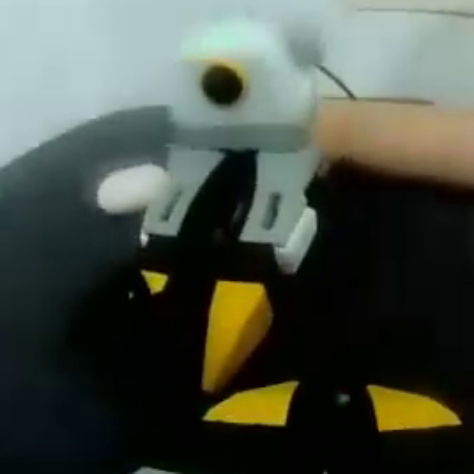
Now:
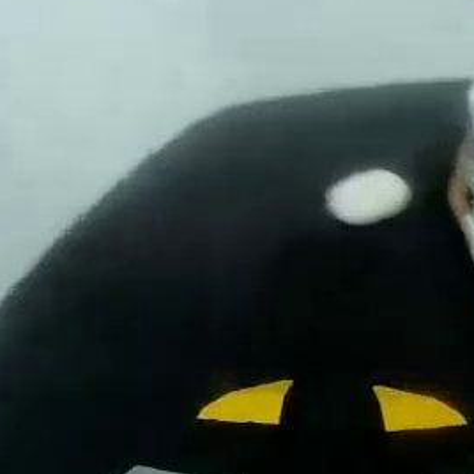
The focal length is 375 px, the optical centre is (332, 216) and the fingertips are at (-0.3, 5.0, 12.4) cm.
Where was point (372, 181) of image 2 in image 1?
[139, 175]
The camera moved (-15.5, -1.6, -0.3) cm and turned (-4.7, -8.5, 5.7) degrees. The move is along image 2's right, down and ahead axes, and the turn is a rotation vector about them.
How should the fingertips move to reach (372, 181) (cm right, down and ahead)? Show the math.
Match in image 1: (139, 175)
Lens distortion: too large to triangulate
Depth ~ 30.3 cm
Right of the camera = (x - centre x) * depth / focal length = (372 - 332) * 30.3 / 375 = 3.2 cm
Down from the camera = (y - centre y) * depth / focal length = (181 - 216) * 30.3 / 375 = -2.8 cm
Offset = (right, down, depth) - fingertips = (3.2, -2.8, 30.3) - (-0.3, 5.0, 12.4) = (3.5, -7.8, 17.9) cm
Between the fingers? no
